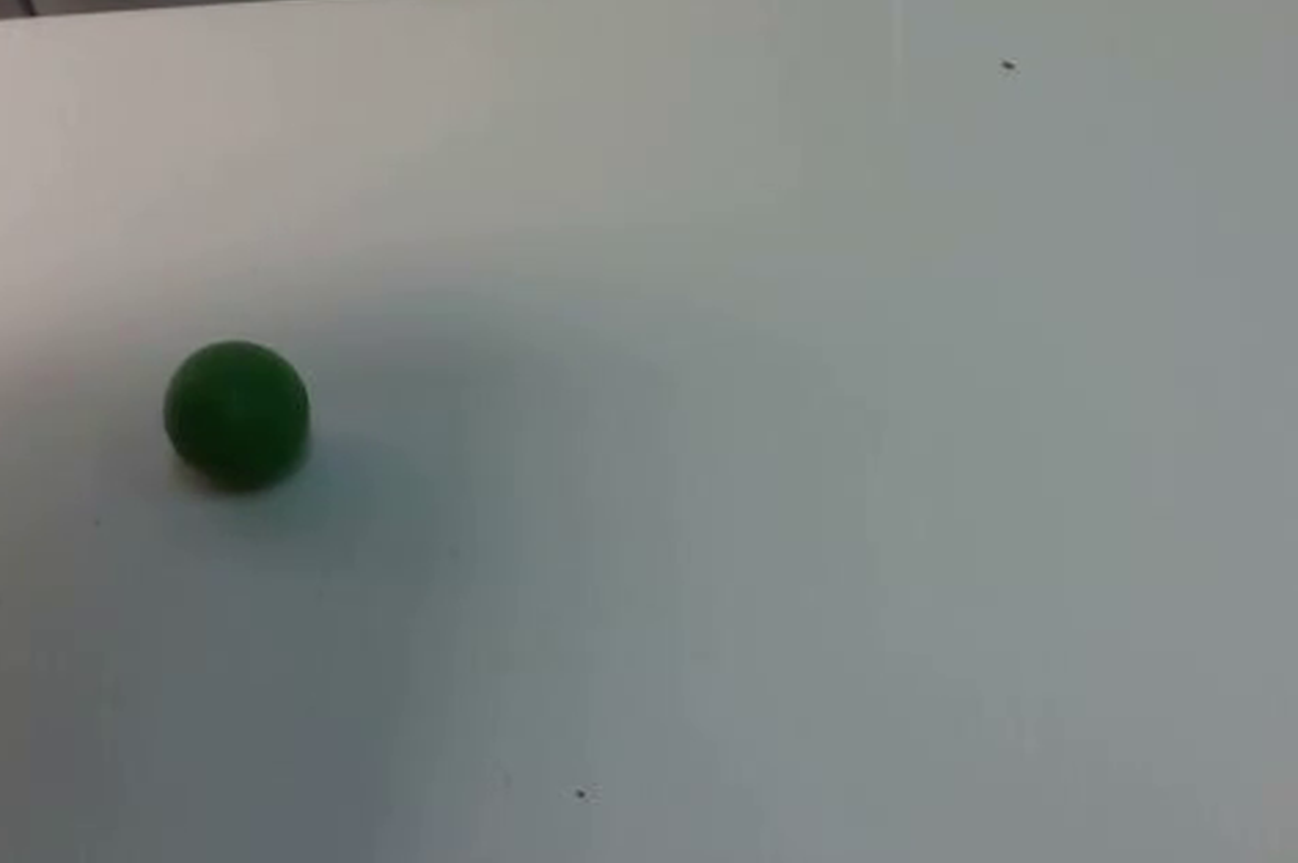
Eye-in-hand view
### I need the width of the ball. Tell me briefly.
Around 0.042 m, I'd say.

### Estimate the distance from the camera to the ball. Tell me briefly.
Somewhere near 0.502 m.

